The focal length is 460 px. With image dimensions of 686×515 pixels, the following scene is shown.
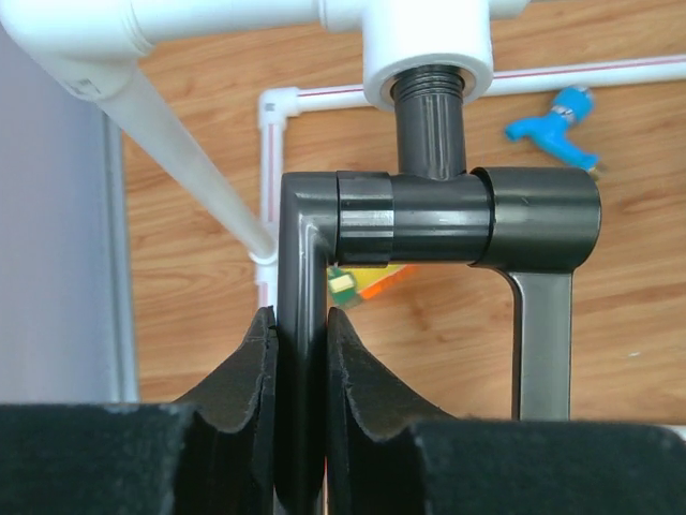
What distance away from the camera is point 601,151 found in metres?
0.523

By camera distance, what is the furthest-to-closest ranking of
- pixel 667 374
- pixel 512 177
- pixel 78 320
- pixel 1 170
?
1. pixel 78 320
2. pixel 667 374
3. pixel 1 170
4. pixel 512 177

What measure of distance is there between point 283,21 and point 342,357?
10.8 centimetres

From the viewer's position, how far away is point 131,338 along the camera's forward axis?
20.80 inches

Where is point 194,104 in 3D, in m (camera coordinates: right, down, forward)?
(-0.190, -0.195, 0.580)

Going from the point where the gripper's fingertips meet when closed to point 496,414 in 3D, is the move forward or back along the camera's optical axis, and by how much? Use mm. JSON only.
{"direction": "forward", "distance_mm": 323}

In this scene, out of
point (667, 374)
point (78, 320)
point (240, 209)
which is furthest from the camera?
point (78, 320)

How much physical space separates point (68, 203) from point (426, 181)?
539 mm

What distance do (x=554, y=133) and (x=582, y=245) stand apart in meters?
0.441

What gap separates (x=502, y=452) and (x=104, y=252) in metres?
0.619

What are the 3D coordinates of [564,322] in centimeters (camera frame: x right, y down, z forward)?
(5.9, 1.7, 12.8)

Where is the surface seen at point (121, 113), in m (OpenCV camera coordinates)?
(-0.098, -0.064, 0.198)

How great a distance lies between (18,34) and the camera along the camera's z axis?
143 millimetres

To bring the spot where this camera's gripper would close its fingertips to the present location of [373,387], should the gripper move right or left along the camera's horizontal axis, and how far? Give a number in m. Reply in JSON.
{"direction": "right", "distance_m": 0.018}

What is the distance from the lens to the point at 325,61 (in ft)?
1.896

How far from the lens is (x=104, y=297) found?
554 mm

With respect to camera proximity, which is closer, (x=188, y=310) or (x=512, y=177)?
(x=512, y=177)

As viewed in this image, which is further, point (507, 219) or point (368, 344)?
point (368, 344)

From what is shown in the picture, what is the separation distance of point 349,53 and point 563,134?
10.47 inches

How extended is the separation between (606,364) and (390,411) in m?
0.482

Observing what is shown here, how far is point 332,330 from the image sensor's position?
119 millimetres

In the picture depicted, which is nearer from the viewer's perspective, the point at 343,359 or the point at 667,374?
the point at 343,359

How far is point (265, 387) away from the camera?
85mm

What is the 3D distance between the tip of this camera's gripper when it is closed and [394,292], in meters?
0.365

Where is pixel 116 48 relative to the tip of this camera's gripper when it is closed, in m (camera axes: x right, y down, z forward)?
(-0.064, -0.089, 0.001)

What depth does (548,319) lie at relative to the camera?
0.128m

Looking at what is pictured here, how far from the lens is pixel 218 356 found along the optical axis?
506 millimetres
